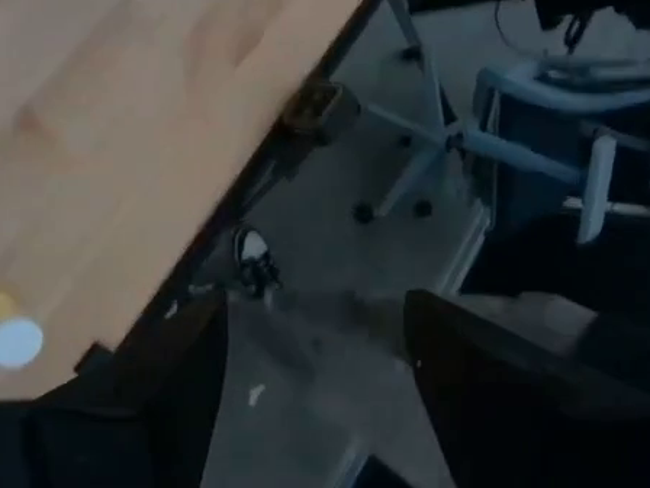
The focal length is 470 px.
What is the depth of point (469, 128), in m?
1.387
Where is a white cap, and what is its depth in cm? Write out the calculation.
Location: (12, 340)
Endpoints: (4, 321), (26, 364)
Span in pixels = √((26 - 4)² + (364 - 321)²) = 48 px
Actual span ≈ 2.6 cm
Distance = focal length · actual span / span in pixels = 470 · 2.6 / 48 = 25.5 cm
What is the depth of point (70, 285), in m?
0.321
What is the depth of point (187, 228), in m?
0.372
